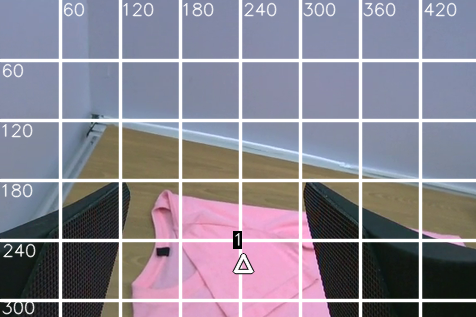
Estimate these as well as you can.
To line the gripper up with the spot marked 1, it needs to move 3 cm to the right.
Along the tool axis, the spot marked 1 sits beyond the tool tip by 10 cm.
